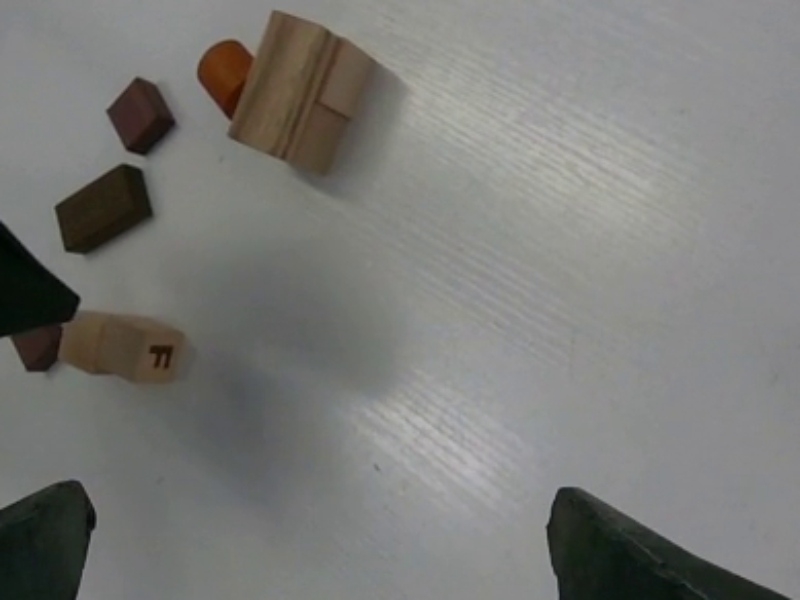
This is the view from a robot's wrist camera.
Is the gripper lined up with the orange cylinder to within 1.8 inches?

No.

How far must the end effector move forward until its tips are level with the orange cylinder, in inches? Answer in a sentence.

Looking down the gripper's axis, the fingertips are behind the orange cylinder by 11.7 inches.

